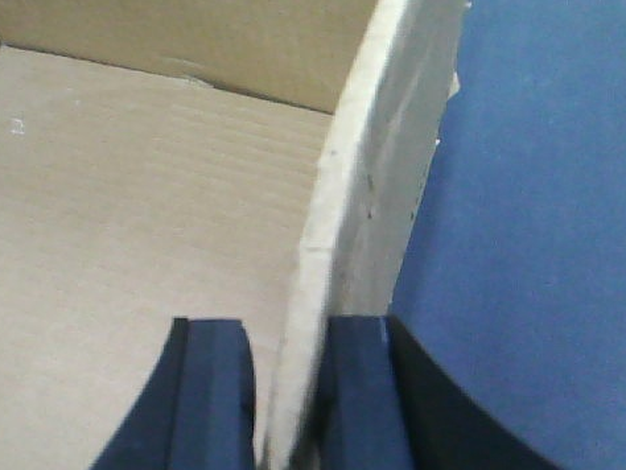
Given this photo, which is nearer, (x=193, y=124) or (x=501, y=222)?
(x=193, y=124)

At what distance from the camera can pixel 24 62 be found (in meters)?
0.385

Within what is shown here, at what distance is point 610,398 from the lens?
45.0 centimetres

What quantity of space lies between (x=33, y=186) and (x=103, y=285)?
75 millimetres

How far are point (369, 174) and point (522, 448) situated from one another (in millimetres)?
56

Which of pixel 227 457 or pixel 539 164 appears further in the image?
pixel 539 164

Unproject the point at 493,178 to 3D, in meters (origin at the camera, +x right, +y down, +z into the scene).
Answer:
(0.142, -0.045, 0.524)

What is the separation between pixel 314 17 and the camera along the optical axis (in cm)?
28.4

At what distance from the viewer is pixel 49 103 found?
0.362 meters

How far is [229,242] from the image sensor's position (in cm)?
31.4

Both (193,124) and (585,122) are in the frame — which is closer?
(193,124)

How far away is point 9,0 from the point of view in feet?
1.159

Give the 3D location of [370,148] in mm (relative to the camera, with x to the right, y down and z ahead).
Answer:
(10, -15, 113)

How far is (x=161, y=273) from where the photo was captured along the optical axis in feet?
1.005

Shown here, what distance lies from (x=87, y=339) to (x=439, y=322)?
25.3 centimetres

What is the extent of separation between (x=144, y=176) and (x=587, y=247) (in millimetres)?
336

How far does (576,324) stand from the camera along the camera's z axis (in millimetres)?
475
